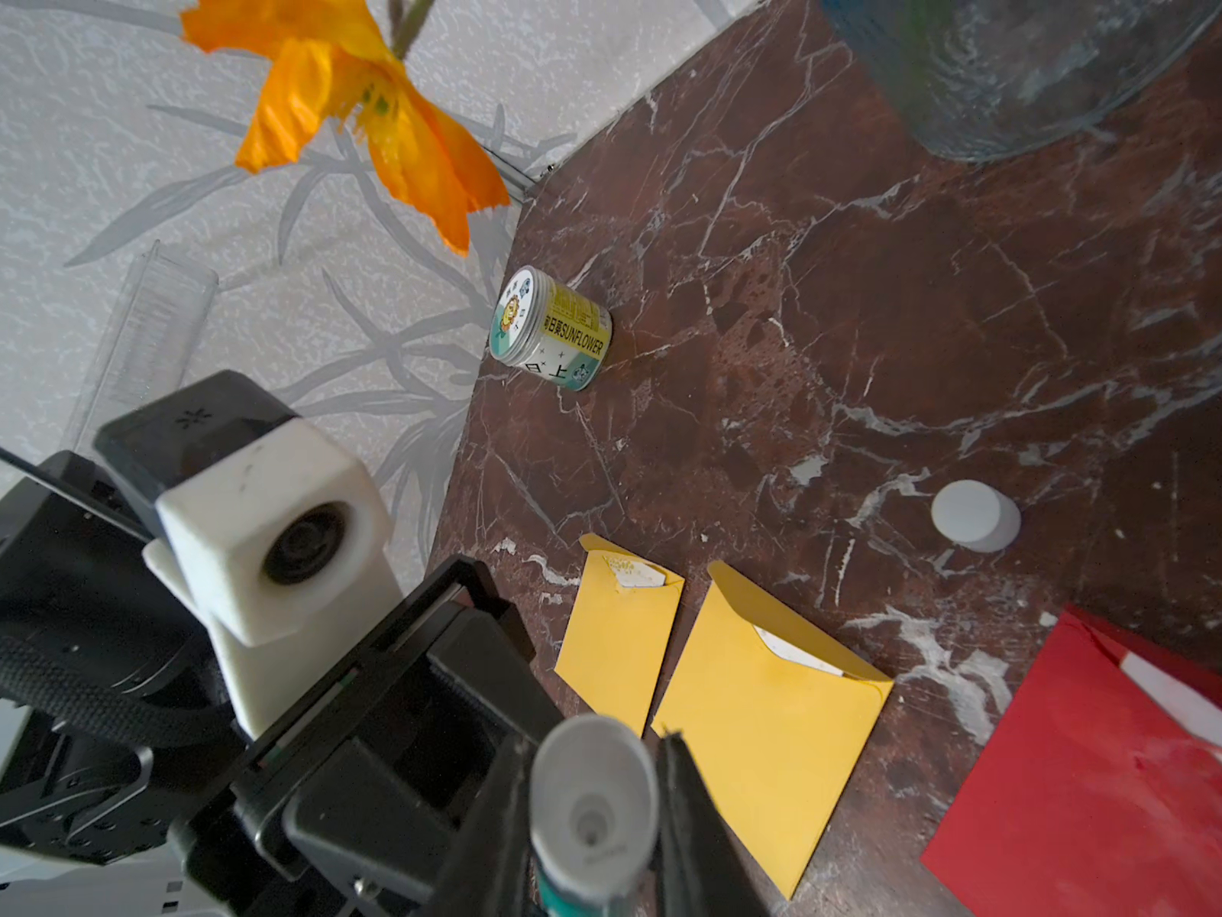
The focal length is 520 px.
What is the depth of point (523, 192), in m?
0.789
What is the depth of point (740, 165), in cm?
39.6
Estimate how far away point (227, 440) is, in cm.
10.2
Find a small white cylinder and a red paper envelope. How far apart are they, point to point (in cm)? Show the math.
Small white cylinder: at (975, 517), depth ~ 20.0 cm
Red paper envelope: at (1149, 797), depth ~ 16.0 cm
Difference across the image ~ 8.1 cm
Depth difference = 20.0 - 16.0 = 4.0 cm
Total distance = sqrt(difference across the image**2 + depth difference**2) = sqrt(8.1**2 + 4.0**2) = 9.0 cm
